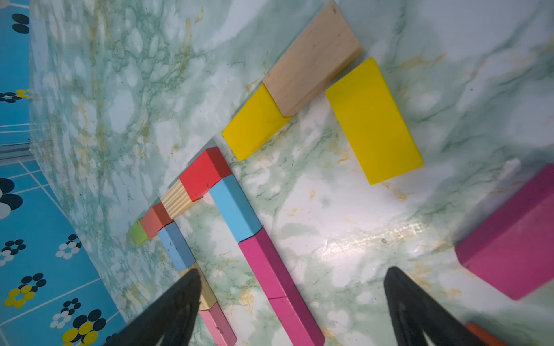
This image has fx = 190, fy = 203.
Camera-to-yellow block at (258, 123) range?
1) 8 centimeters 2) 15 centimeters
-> 2
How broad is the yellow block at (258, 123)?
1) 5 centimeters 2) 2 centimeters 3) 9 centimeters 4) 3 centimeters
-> 4
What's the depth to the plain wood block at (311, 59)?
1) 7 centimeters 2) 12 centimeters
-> 2
